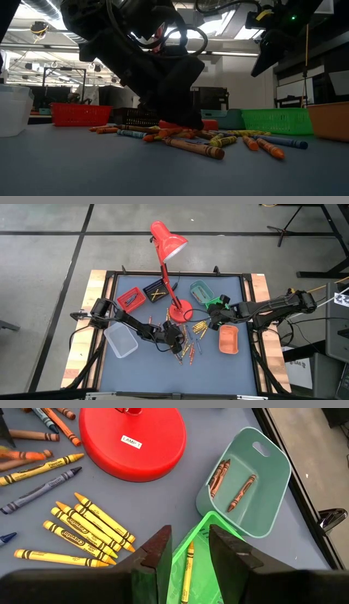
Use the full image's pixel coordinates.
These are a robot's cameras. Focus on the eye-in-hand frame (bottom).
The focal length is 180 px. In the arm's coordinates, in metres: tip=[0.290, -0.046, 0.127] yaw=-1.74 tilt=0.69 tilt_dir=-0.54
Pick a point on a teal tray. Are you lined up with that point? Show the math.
Teal tray: at (272, 484)
Where the gripper would land, going straight down: (153, 546)
Error right in the image ≈ 0.188 m
Error up in the image ≈ 0.102 m
Image right, in the arm's axes = (cos(yaw), sin(yaw)) = (cos(-1.74), sin(-1.74)) = (-0.168, -0.986)
Image up, in the arm's axes = (-sin(yaw), cos(yaw)) = (0.986, -0.168)
Move = error right * image right + error up * image up = 0.188 * (-0.168, -0.986) + 0.102 * (0.986, -0.168) = (0.069, -0.203) m
Target = tip + move = (0.290, -0.046) + (0.069, -0.203) = (0.359, -0.249) m
Length of the move = sqrt(0.069^2 + (-0.203)^2) = 0.214 m
Lined up (within 0.02 m)? 0.214 >= 0.02, so no
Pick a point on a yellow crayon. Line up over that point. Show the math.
Yellow crayon: at (187, 566)
Where the gripper would land, going straight down: (153, 546)
Error right in the image ≈ 0.048 m
Error up in the image ≈ -0.024 m
Image right, in the arm's axes = (cos(yaw), sin(yaw)) = (cos(-1.74), sin(-1.74)) = (-0.168, -0.986)
Image up, in the arm's axes = (-sin(yaw), cos(yaw)) = (0.986, -0.168)
Move = error right * image right + error up * image up = 0.048 * (-0.168, -0.986) + (-0.024) * (0.986, -0.168) = (-0.032, -0.043) m
Target = tip + move = (0.290, -0.046) + (-0.032, -0.043) = (0.258, -0.089) m
Length of the move = sqrt((-0.032)^2 + (-0.043)^2) = 0.054 m
Lined up before moving (within 0.02 m)? 0.054 >= 0.02, so no
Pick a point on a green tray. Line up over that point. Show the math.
Green tray: at (204, 543)
Where the gripper would land, going straight down: (153, 546)
Error right in the image ≈ 0.077 m
Error up in the image ≈ 0.006 m
Image right, in the arm's axes = (cos(yaw), sin(yaw)) = (cos(-1.74), sin(-1.74)) = (-0.168, -0.986)
Image up, in the arm's axes = (-sin(yaw), cos(yaw)) = (0.986, -0.168)
Move = error right * image right + error up * image up = 0.077 * (-0.168, -0.986) + 0.006 * (0.986, -0.168) = (-0.007, -0.077) m
Target = tip + move = (0.290, -0.046) + (-0.007, -0.077) = (0.283, -0.123) m
Length of the move = sqrt((-0.007)^2 + (-0.077)^2) = 0.077 m
Lined up before moving (within 0.02 m)? 0.077 >= 0.02, so no
